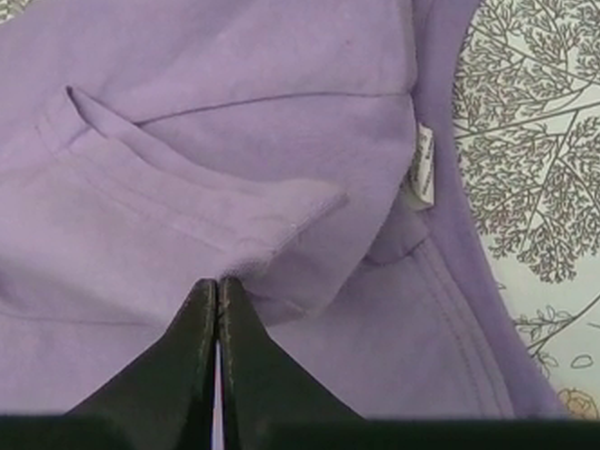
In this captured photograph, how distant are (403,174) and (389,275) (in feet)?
0.13

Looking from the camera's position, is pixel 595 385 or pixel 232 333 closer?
pixel 232 333

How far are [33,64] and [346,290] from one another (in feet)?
0.56

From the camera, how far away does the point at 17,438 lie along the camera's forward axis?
33mm

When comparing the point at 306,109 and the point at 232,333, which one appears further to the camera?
the point at 306,109

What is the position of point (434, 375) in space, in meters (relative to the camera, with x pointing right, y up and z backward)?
(0.047, -0.053, -0.262)

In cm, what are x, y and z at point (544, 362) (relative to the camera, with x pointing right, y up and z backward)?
(8.5, -4.8, -25.9)

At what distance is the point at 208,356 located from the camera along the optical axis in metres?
0.10

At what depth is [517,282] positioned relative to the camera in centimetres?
26.1

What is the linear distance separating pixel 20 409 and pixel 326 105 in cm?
20.6

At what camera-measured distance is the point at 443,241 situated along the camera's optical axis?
0.26 m

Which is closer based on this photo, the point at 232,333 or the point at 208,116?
the point at 232,333

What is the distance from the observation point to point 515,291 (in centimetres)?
26.1

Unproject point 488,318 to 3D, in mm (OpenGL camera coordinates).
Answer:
(66, -33, -259)

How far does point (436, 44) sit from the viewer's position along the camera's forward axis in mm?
263

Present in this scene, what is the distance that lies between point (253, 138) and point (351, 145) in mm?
38

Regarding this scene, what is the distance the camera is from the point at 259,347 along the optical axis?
4.08 inches

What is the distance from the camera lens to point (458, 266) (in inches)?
10.34

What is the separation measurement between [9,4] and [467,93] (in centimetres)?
21.7

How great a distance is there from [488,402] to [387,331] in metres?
0.04

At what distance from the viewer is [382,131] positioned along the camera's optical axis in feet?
0.82
